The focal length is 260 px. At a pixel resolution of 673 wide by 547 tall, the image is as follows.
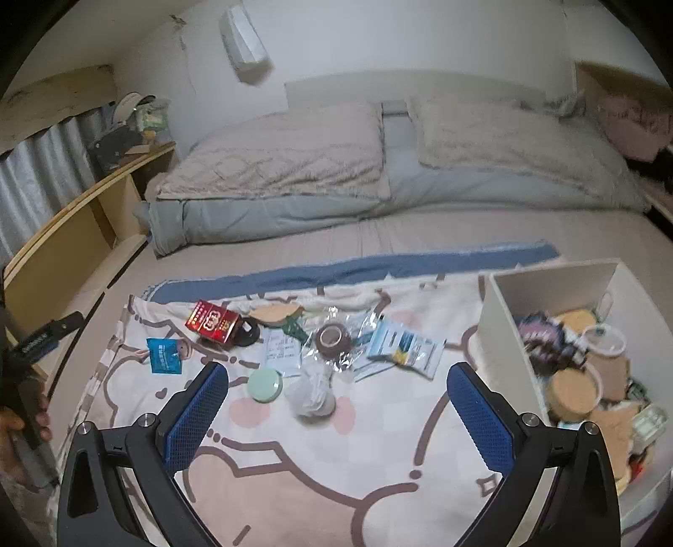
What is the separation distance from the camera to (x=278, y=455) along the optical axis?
25.0 centimetres

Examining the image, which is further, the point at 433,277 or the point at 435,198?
the point at 435,198

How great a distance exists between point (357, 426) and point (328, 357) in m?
0.10

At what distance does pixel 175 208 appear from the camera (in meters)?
0.61

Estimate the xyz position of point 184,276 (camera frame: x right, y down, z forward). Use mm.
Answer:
(-394, -35, 580)

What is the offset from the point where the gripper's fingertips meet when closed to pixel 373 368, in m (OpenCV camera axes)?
(0.043, 0.064, 0.192)

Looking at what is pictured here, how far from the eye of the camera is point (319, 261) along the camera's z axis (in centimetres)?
54.0

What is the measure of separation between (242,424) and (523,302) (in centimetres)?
40.3

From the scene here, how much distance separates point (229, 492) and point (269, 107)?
112.9 cm

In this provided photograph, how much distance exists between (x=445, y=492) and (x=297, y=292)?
354 mm

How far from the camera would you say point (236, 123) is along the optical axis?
0.84m

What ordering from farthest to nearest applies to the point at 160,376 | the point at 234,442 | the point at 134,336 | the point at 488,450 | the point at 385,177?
the point at 385,177 → the point at 134,336 → the point at 160,376 → the point at 234,442 → the point at 488,450

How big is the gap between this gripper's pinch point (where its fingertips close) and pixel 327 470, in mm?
189

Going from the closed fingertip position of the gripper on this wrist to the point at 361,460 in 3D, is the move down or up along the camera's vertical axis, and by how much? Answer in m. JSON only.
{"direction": "down", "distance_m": 0.147}

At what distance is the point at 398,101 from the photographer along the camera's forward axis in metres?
0.74

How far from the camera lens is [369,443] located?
0.25m

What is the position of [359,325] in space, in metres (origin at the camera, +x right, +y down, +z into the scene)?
(0.027, 0.049, 0.352)

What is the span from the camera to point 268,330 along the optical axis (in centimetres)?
40.0

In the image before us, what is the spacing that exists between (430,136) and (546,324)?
61.1cm

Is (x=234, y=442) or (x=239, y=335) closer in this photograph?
(x=234, y=442)

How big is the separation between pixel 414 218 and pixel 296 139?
16.24 inches

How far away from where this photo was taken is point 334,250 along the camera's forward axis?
56.5 centimetres

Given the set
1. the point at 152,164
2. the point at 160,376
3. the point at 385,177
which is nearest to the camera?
the point at 160,376

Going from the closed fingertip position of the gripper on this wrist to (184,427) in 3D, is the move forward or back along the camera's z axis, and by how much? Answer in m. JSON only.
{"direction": "back", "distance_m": 0.064}

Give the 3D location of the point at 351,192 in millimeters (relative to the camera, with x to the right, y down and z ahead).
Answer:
(32, -245, 619)

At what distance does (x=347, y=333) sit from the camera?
33.2 centimetres

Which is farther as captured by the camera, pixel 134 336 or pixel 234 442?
pixel 134 336
